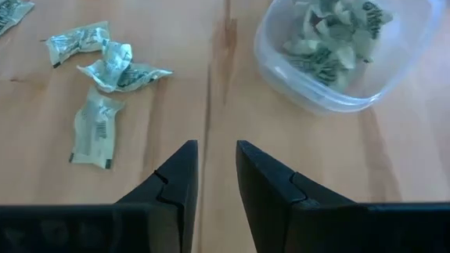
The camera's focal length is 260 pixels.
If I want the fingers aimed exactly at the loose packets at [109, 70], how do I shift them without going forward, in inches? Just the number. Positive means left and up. +3.1, +0.6
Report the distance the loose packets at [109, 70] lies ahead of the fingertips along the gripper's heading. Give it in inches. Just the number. 3.8
